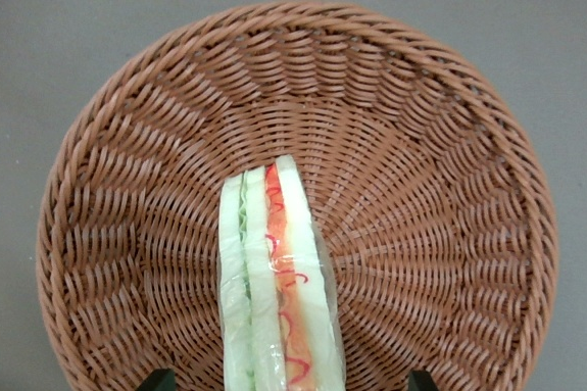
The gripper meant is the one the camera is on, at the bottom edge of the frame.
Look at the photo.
Current distance from fingertips to the basket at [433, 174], in centimetres? Answer: 16.3 cm
How far is the sandwich from where the picture was taken, in centimetres? Answer: 17.7 cm
Looking at this wrist-camera photo, should the end effector go up or down to be pointed right at the sandwich? Answer: Up
